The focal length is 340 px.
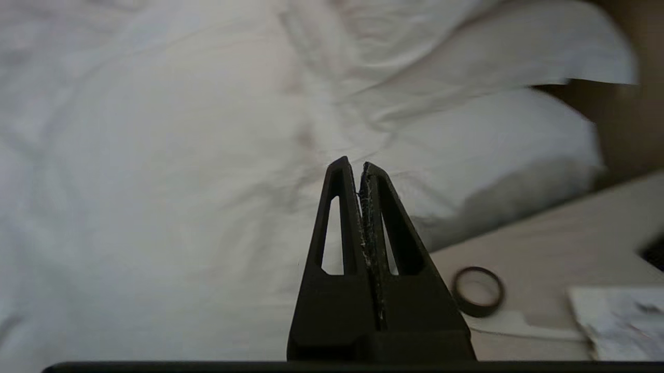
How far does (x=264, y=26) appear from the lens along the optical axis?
56.5cm

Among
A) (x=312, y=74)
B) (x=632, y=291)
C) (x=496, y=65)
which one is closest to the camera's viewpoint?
(x=632, y=291)

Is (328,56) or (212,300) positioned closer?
(212,300)

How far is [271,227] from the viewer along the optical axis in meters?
0.349

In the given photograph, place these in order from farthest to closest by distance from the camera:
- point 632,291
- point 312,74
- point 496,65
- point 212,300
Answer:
point 312,74 > point 496,65 > point 632,291 > point 212,300

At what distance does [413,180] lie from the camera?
1.444 ft

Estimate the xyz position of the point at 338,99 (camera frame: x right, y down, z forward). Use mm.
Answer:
(7, -127, 482)

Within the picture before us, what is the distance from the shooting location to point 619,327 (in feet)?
1.095

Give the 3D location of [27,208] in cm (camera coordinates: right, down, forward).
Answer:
(-31.8, 2.1, 34.7)

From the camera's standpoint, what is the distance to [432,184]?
0.441 meters

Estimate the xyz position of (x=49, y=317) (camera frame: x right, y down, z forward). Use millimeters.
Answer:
(-268, 121, 316)

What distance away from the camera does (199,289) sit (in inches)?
12.49

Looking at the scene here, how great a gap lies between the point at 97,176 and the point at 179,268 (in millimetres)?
138

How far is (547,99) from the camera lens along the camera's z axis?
51.3 cm

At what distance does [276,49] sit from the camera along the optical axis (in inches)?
19.50

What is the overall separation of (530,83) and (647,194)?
0.714 feet

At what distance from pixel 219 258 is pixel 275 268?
2.18 inches

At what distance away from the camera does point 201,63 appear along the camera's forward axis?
1.412ft

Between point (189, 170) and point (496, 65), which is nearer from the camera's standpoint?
point (189, 170)

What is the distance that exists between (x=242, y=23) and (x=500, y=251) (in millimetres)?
510

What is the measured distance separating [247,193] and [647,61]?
1.893ft

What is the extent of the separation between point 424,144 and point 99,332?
420 mm
